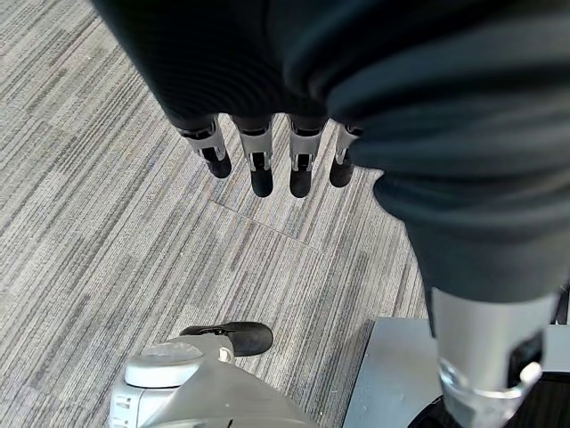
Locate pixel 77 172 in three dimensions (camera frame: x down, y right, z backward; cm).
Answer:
(-11.9, -43.9, -57.6)

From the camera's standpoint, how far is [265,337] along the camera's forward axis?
0.522m

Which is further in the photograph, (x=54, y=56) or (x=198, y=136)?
(x=54, y=56)

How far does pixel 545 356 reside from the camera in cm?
31.0

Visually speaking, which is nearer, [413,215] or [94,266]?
[413,215]

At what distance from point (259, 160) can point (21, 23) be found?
83.9cm

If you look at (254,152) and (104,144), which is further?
(104,144)

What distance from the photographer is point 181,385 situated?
201 mm

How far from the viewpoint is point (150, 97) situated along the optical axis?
25.50 inches

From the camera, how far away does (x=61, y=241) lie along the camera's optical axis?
54.3 centimetres

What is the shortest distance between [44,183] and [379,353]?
73.7cm

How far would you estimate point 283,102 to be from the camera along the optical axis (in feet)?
0.283

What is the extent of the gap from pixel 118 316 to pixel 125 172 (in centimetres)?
29.8

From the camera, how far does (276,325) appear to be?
61.3 centimetres

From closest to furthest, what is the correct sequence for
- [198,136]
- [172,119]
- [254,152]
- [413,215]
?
[413,215] < [172,119] < [198,136] < [254,152]

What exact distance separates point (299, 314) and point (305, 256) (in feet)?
0.436

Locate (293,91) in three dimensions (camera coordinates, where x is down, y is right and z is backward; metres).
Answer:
(-0.034, 0.001, -0.068)

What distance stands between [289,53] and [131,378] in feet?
0.876

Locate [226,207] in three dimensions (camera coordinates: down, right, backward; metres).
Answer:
(-0.053, -0.148, -0.639)

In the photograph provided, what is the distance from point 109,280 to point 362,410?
53.4 cm

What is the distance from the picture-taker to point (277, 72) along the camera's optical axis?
68 millimetres

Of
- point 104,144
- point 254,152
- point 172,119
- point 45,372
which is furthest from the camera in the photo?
point 104,144

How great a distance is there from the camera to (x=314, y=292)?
2.133 ft
